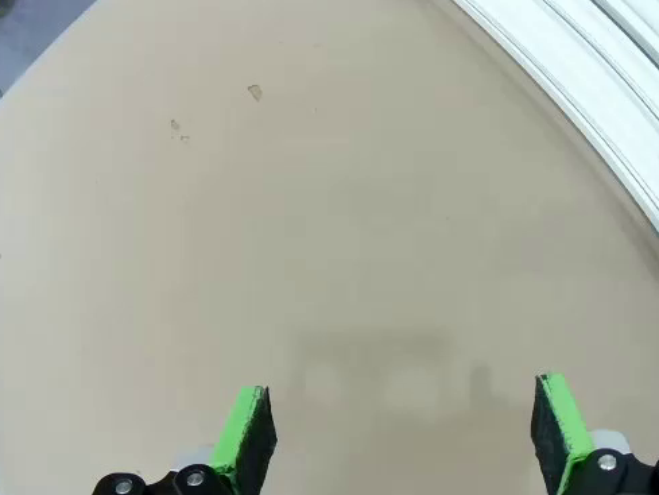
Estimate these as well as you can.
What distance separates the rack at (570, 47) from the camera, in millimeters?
approx. 237 mm
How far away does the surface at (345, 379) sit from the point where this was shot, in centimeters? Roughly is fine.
approx. 25 cm
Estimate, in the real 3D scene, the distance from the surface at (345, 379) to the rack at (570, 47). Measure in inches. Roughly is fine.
approx. 9 in
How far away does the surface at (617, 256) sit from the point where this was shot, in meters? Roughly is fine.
approx. 0.22 m
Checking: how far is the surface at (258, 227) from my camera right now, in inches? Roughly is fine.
approx. 11 in
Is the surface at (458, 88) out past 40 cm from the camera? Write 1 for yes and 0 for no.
0
